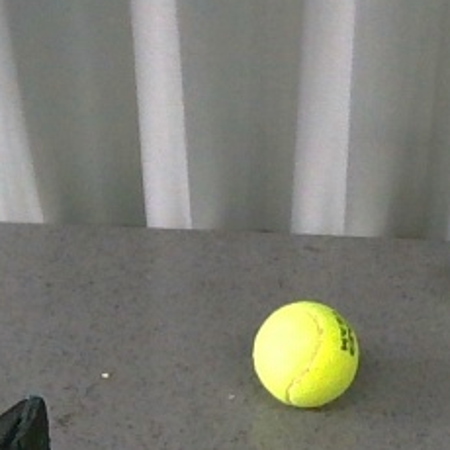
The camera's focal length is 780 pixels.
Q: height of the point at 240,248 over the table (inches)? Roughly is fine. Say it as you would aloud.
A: Zero inches.
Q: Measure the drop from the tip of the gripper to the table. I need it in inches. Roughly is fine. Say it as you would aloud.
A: Eleven inches.
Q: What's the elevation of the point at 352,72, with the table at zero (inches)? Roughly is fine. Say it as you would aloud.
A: Six inches.
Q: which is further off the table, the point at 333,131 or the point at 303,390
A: The point at 333,131.
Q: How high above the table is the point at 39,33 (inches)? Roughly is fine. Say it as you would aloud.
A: Seven inches.
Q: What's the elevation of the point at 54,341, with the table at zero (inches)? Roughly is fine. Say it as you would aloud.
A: Zero inches.
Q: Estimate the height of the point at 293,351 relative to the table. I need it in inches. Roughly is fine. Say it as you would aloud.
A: Two inches.
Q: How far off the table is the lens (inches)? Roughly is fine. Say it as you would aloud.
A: Thirteen inches.
